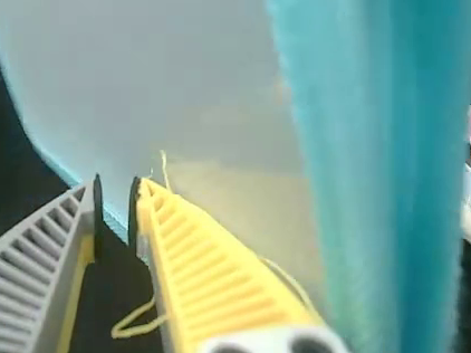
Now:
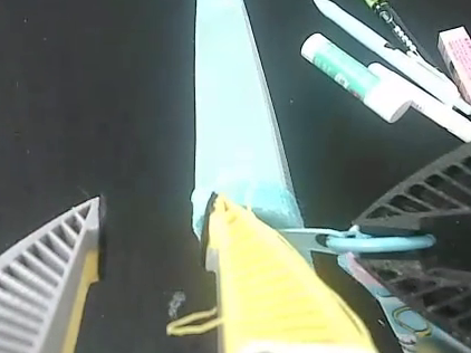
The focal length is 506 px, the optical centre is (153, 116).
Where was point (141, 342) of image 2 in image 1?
out of view
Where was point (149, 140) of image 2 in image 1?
[16, 176]
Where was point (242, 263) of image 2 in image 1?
on the gripper
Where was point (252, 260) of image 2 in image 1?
on the gripper
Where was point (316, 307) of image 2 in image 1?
on the gripper
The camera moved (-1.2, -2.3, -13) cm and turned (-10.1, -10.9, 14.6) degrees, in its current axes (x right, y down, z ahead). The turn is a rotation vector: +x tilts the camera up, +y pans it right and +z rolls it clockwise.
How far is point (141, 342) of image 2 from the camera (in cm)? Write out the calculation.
Match in image 1: out of view, so can't triangulate
Estimated depth ≈ 31.3 cm
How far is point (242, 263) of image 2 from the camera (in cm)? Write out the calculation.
Match in image 1: it moves with the camera, so can't triangulate
Estimated depth ≈ 10.3 cm
